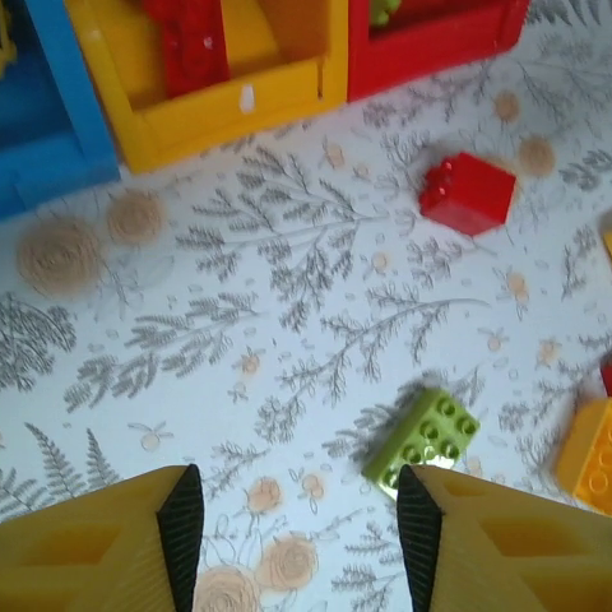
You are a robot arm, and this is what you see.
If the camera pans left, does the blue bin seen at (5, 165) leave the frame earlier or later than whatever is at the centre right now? later
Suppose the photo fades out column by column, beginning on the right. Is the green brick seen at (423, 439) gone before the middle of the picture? yes
